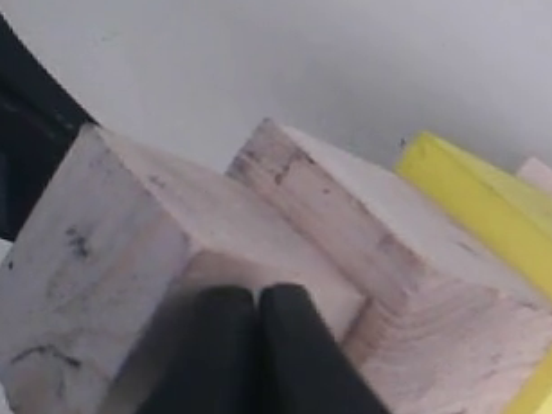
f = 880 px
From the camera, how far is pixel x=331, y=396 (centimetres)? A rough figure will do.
Around 9 centimetres

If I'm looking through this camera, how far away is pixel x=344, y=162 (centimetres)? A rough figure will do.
Around 17 centimetres

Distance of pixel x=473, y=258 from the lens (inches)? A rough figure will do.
Around 7 inches

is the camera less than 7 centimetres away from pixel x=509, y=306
No

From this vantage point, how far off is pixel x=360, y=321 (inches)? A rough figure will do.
Around 6 inches

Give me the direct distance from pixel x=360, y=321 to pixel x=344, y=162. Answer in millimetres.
Around 36 millimetres

